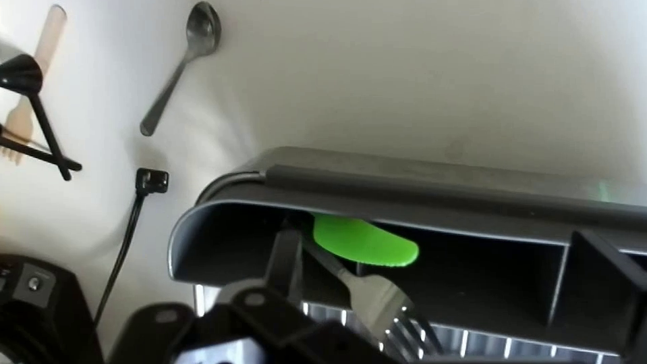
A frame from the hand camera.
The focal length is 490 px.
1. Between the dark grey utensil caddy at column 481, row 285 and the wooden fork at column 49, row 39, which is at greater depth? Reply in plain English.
Looking at the dark grey utensil caddy at column 481, row 285 and the wooden fork at column 49, row 39, the one further back is the wooden fork.
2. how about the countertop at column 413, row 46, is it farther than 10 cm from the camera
Yep
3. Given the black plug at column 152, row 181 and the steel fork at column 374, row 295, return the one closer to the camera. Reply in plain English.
From the camera's viewpoint, the closer of the black plug at column 152, row 181 and the steel fork at column 374, row 295 is the steel fork.
